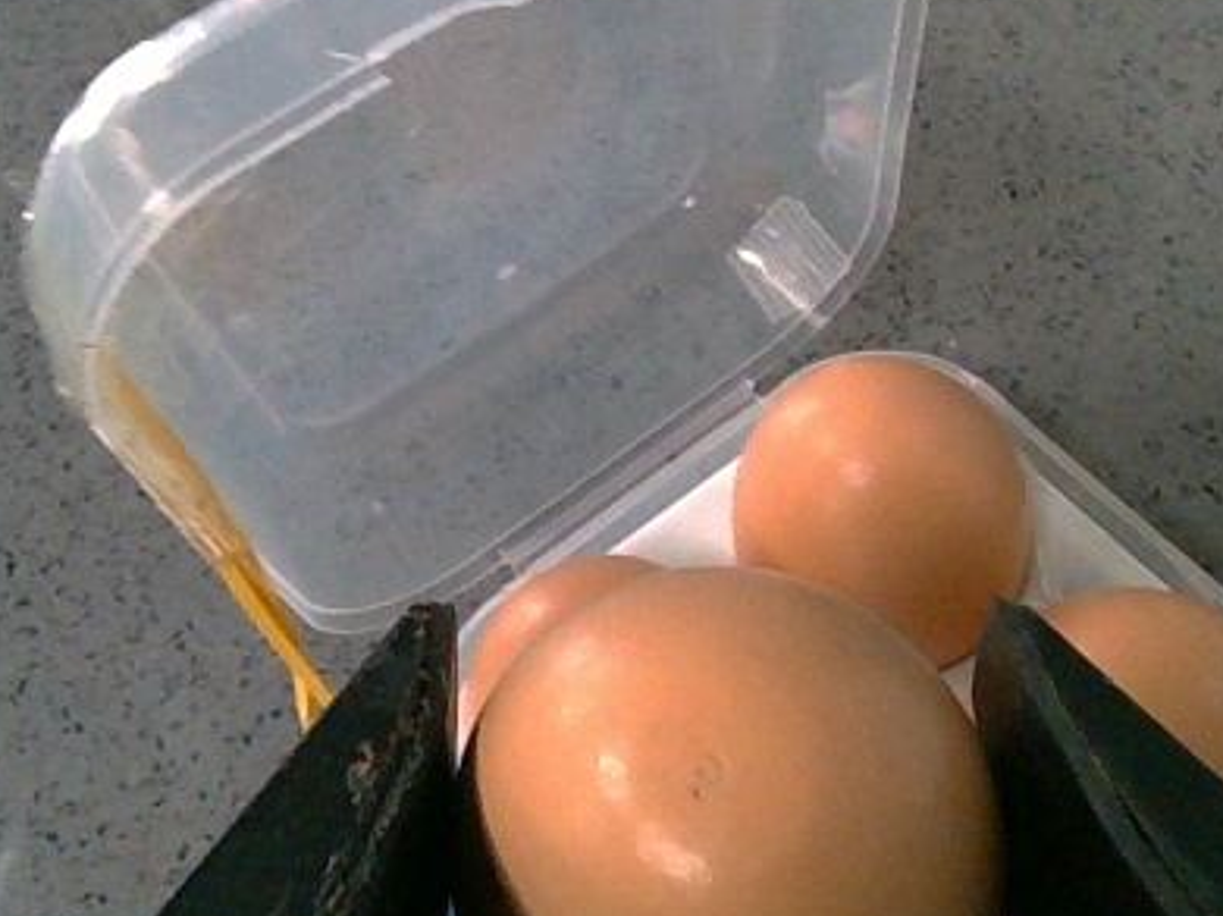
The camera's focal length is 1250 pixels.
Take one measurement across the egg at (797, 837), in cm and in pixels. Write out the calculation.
Actual span ~ 3.7 cm
Edge pixels: (459, 837), (998, 837)
Apparent span = 998 - 459 = 539 px
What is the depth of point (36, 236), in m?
0.108
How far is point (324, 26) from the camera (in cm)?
10.6
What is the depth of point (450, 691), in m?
0.092
